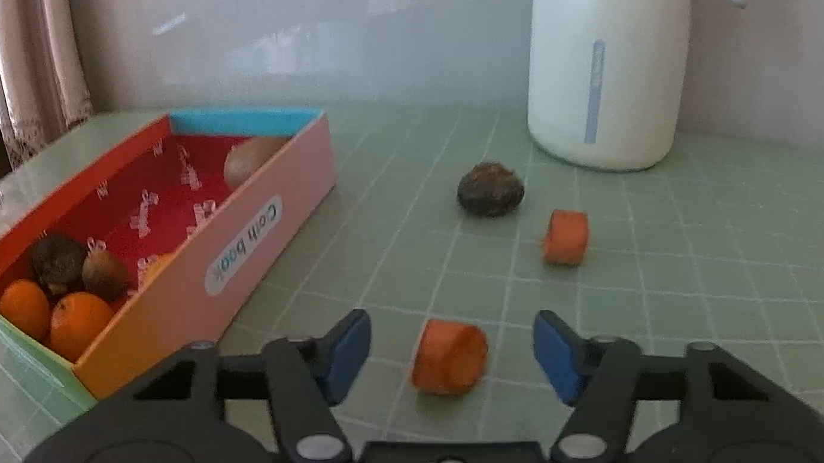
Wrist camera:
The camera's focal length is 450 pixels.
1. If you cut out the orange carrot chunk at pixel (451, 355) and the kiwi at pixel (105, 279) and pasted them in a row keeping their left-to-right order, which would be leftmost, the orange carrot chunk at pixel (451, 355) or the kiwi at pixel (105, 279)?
the kiwi
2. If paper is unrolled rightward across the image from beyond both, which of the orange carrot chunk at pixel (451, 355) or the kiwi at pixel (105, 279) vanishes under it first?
the kiwi
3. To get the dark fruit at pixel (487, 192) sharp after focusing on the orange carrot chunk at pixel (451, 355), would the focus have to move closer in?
no
